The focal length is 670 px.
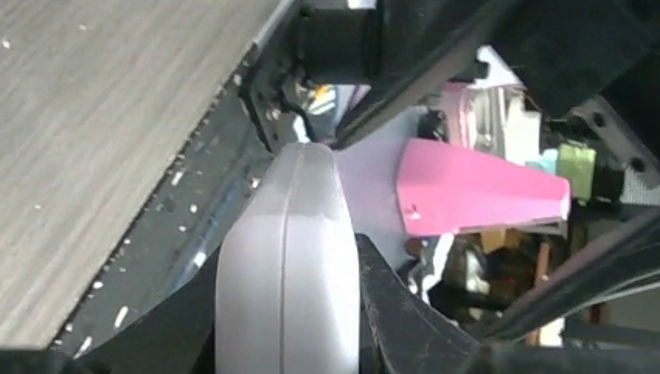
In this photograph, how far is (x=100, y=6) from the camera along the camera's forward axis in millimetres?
342

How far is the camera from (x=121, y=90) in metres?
0.365

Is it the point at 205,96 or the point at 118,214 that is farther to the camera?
the point at 205,96

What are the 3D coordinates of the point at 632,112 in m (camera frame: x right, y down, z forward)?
(0.101, -0.025, 0.225)

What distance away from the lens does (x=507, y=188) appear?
81.2 cm

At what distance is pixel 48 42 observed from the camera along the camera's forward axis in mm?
313

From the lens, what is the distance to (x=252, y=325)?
0.074m

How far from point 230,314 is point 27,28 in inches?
10.75

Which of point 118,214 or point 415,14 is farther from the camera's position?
point 415,14

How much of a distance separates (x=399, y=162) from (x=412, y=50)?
0.664 meters

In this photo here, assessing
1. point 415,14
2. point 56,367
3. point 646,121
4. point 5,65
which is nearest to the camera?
point 56,367

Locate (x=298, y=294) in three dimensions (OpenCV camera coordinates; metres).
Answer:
(-0.003, 0.012, 0.075)

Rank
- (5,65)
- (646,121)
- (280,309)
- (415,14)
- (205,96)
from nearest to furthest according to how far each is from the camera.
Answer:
(280,309), (646,121), (5,65), (205,96), (415,14)

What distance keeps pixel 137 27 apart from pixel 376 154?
1.417 feet

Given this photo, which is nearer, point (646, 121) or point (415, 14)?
point (646, 121)

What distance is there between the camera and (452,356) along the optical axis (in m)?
0.076

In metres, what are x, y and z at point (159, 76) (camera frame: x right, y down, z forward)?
(-0.102, -0.066, 0.394)

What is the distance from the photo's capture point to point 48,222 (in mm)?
324

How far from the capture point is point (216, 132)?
0.455 metres

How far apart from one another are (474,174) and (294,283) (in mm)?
772

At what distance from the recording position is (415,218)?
34.24 inches

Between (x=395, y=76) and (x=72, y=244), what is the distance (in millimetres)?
218

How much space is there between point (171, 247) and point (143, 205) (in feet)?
0.124
